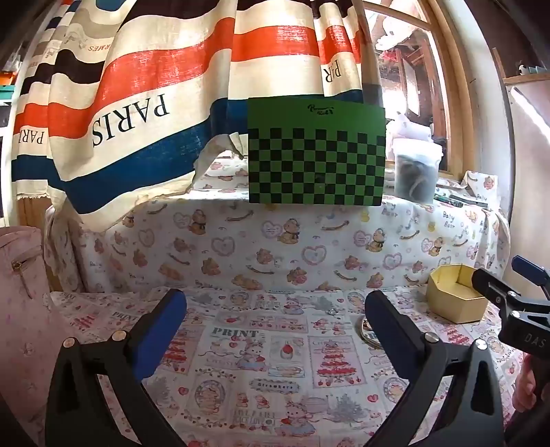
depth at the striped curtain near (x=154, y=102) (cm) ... 22.0
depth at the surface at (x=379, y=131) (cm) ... 21.9
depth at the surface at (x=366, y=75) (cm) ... 24.1
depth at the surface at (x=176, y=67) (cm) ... 22.2
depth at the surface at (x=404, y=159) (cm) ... 28.3
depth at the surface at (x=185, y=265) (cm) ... 31.3
